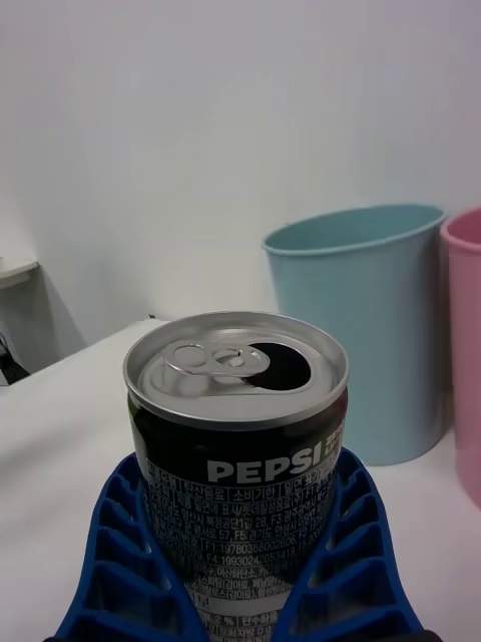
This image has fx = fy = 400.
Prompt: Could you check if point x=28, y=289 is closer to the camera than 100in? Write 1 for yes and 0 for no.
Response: 1

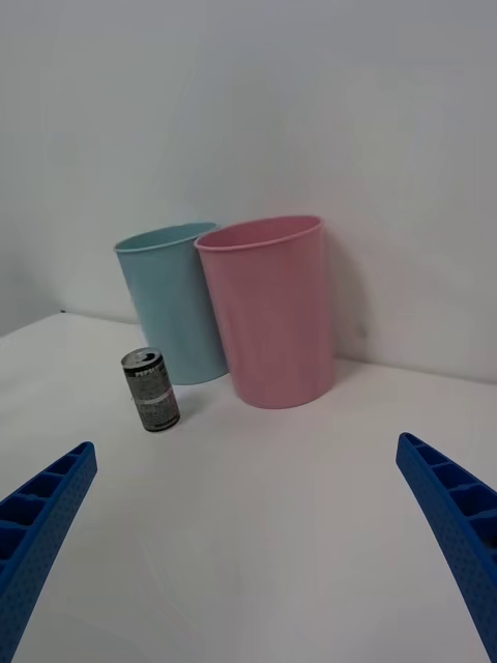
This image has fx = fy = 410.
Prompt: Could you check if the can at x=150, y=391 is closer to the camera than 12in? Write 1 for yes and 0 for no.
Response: 0

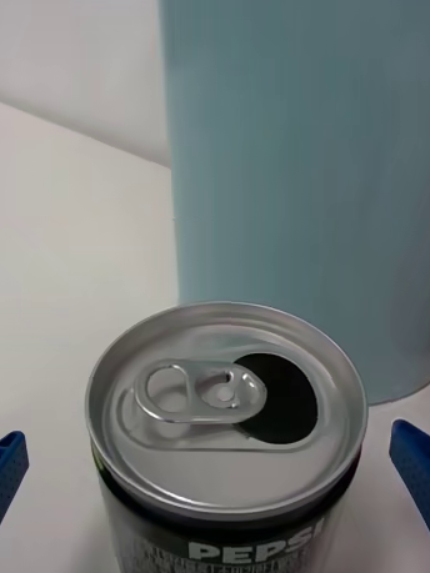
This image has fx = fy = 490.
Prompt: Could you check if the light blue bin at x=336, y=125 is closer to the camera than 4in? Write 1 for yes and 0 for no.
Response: 0

